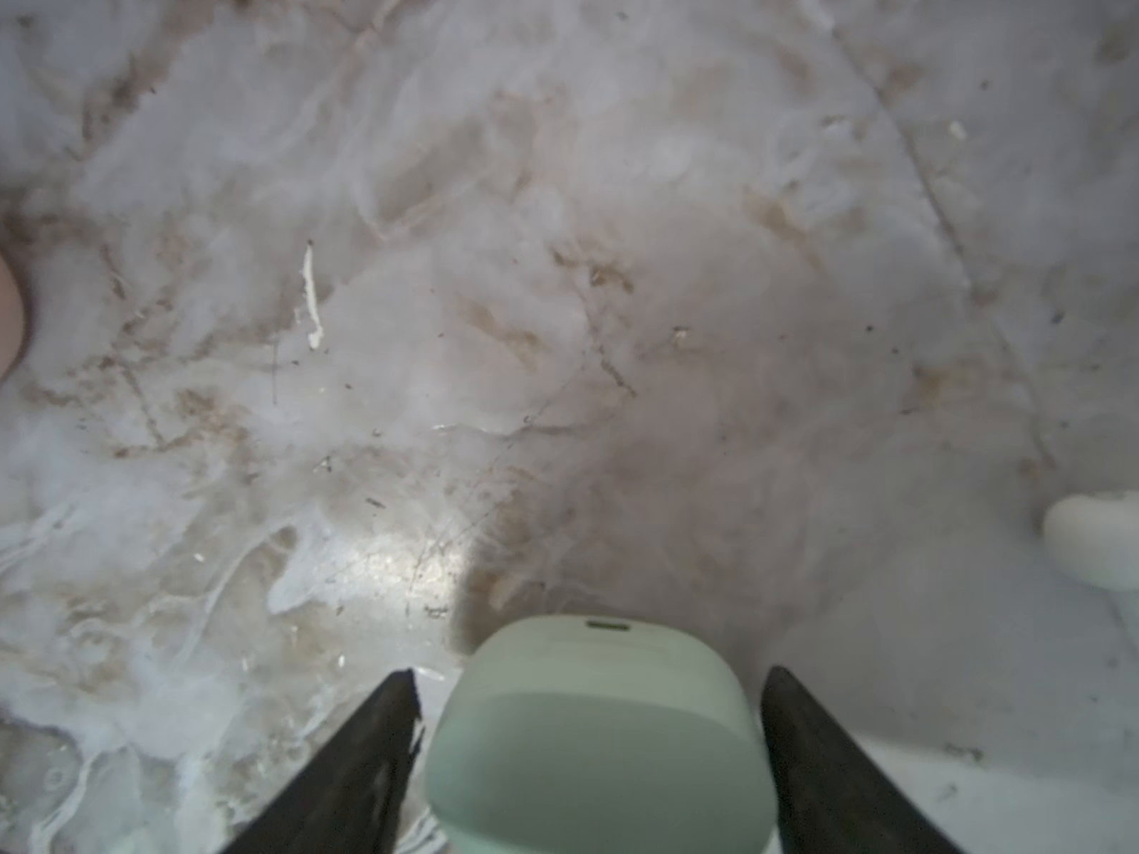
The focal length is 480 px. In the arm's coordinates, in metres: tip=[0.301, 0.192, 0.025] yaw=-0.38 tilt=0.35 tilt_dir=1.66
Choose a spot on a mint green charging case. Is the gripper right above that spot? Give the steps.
Mint green charging case: pixel (597, 749)
Going straight down, the gripper lands at: (585, 695)
Gap right in the image ≈ 0.004 m
Gap up in the image ≈ 0.003 m
Image right, in the arm's axes = (cos(yaw), sin(yaw)) = (cos(-0.38), sin(-0.38)) = (0.929, -0.371)
Image up, in the arm's axes = (-sin(yaw), cos(yaw)) = (0.371, 0.929)
Move = gap right × image right + gap up × image up = 0.004 × (0.929, -0.371) + 0.003 × (0.371, 0.929) = (0.005, 0.001) m
Target = tip + move = (0.301, 0.192) + (0.005, 0.001) = (0.306, 0.193) m
Length of the move = √(0.005² + 0.001²) = 0.005 m
Lined up (within 0.02 m)? 0.005 < 0.02, so yes
